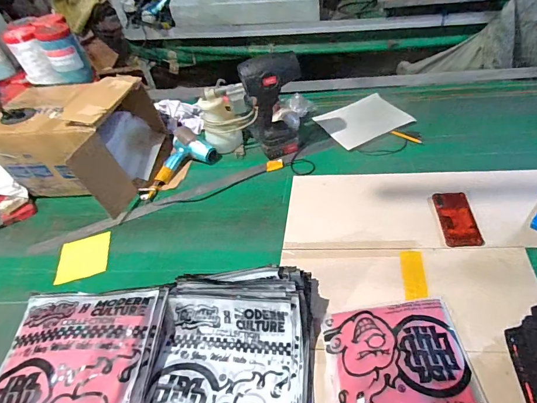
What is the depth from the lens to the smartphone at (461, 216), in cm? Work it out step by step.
Edges: (449, 192), (466, 246)
Actual span across the line of sight ≈ 13.3 cm
Apparent span = √((466 - 449)² + (246 - 192)²) = 57 px
Focal length ≈ 360 px
Depth = focal length × actual span / apparent span = 360 × 13.3 / 57 = 84.0 cm
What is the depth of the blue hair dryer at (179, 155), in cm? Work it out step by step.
Edges: (139, 196), (216, 150)
Actual span across the line of sight ≈ 26.3 cm
Apparent span = √((216 - 139)² + (196 - 150)²) = 90 px
Depth = focal length × actual span / apparent span = 360 × 26.3 / 90 = 105.2 cm
